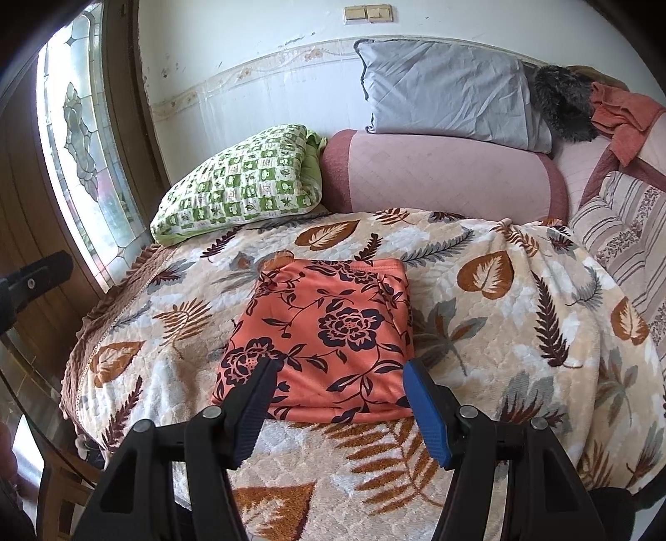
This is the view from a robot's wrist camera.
Q: So which is further, the spot at pixel <385, 88> or the spot at pixel <212, 416>? Reply in plain English.
A: Farther: the spot at pixel <385, 88>
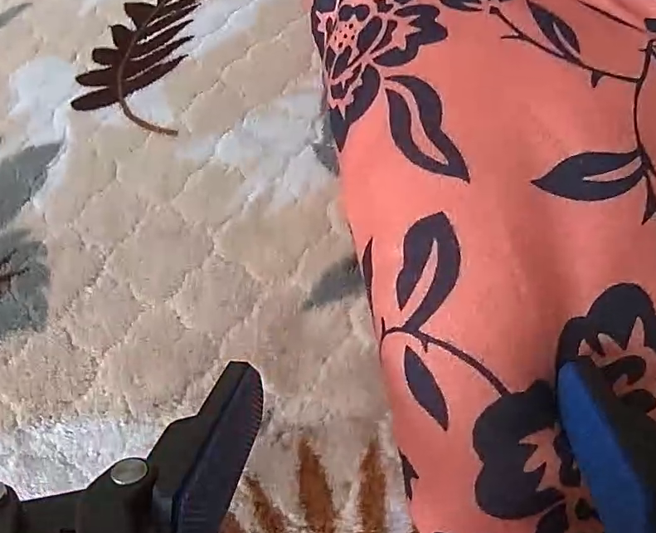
Q: So which is further, the spot at pixel <90, 164> or the spot at pixel <321, 459>? Reply in plain English.
A: Farther: the spot at pixel <90, 164>
